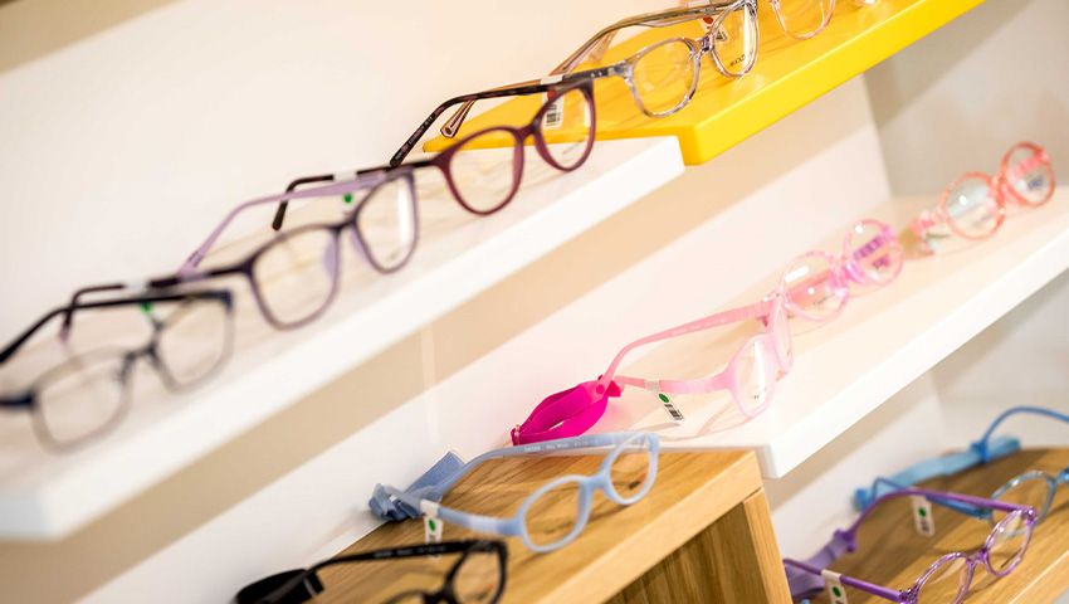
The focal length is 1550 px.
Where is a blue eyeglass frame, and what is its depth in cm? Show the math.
Position in the image: (518, 519)
Opposite edges: (380, 514), (657, 458)
Size in pixels = sqrt((657 - 380)^2 + (514 - 458)^2) = 283 px
Real size ≈ 14.0 cm
Distance from the camera = focal length * real size / size in pixels = 1550 * 14.0 / 283 = 76.7 cm
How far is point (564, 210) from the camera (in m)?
0.717
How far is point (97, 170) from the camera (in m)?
0.787
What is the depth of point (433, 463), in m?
0.923
